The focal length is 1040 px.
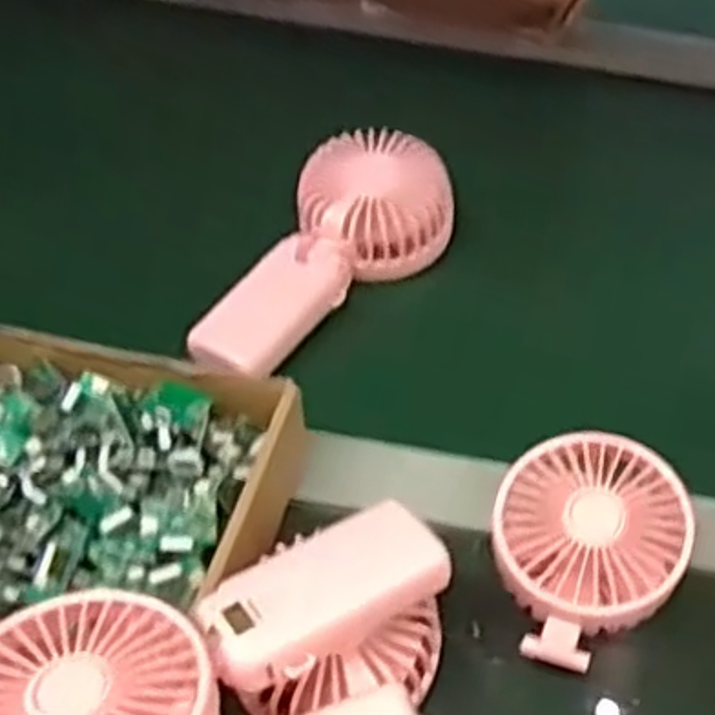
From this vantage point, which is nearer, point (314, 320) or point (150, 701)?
point (150, 701)

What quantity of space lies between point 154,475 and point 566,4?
44.7 cm

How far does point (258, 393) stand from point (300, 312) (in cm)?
7.9

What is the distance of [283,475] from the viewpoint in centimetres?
47.7

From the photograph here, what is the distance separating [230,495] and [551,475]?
141 millimetres

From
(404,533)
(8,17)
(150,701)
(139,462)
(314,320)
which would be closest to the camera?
(150,701)

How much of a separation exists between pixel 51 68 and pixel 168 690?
58.1cm

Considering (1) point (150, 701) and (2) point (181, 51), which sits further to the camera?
(2) point (181, 51)

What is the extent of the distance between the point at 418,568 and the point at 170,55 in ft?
2.000

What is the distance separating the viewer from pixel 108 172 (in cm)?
91.4

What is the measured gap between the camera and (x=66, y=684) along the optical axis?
0.365 m

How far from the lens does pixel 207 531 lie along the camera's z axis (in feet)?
1.480

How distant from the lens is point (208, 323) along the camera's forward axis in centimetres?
57.1

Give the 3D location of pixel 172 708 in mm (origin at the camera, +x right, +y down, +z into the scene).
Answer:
(-64, 123, 369)

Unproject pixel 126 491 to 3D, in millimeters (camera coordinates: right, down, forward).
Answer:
(-98, 59, 470)

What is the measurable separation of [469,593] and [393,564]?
0.246 feet

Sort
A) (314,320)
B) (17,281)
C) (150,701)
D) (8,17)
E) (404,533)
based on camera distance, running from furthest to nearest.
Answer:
(17,281), (8,17), (314,320), (404,533), (150,701)

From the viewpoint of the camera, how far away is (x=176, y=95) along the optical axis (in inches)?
36.25

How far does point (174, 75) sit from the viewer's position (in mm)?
912

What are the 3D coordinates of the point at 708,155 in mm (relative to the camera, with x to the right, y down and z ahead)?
(277, -160, 809)

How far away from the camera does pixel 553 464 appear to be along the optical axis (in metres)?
0.461

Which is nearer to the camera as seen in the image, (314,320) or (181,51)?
(314,320)

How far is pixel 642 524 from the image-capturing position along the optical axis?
442 mm
